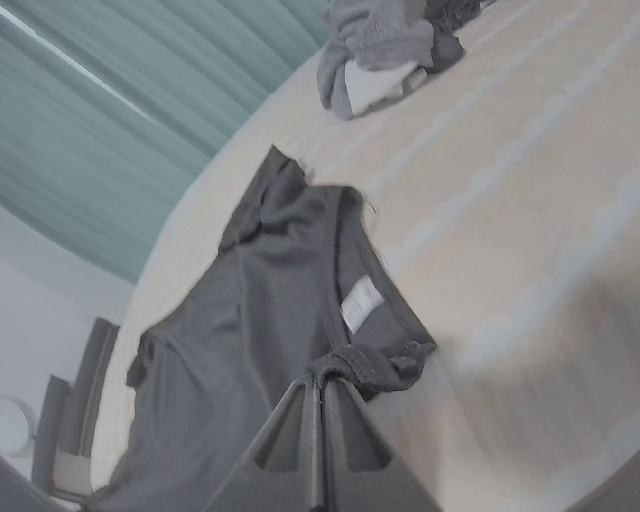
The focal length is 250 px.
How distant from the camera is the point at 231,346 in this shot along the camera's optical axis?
0.773ft

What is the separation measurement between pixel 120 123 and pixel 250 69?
2.935 ft

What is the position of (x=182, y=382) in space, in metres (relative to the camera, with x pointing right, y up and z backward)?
(-0.173, -0.161, -0.266)

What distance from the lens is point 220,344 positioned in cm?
25.1

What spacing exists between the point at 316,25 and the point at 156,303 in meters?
1.496

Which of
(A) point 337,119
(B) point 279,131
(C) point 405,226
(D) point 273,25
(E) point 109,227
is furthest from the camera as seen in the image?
(E) point 109,227

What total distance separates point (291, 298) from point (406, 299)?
4.03 inches

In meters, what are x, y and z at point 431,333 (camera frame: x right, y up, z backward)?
(0.059, -0.041, -0.121)

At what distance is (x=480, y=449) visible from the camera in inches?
3.08

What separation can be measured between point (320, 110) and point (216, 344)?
0.397m

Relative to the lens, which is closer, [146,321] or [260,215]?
[260,215]

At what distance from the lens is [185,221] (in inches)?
30.19

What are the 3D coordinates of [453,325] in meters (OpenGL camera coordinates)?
(0.069, -0.036, -0.116)

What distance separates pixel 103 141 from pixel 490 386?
202.8cm

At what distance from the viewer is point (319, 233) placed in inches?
8.44

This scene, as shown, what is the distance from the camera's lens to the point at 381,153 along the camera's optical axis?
0.219m

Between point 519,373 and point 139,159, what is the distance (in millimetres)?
1934

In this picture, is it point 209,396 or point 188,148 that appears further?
point 188,148

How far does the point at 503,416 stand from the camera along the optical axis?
0.260 ft

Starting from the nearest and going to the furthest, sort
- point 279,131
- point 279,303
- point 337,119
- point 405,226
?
point 405,226 → point 279,303 → point 337,119 → point 279,131

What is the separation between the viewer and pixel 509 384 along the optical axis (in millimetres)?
84

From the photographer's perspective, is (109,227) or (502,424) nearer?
(502,424)

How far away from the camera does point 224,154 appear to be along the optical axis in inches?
37.62
